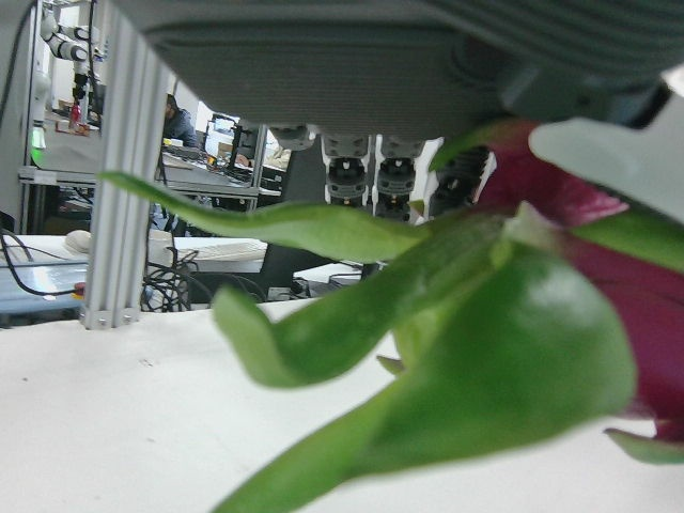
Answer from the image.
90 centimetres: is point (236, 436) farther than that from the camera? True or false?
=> false
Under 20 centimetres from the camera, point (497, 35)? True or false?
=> true
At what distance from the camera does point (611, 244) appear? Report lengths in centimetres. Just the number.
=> 10.4
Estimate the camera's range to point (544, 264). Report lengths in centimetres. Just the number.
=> 10.9
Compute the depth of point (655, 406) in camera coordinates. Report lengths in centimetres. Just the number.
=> 12.2
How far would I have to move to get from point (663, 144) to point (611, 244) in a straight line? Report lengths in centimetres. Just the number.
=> 3.2
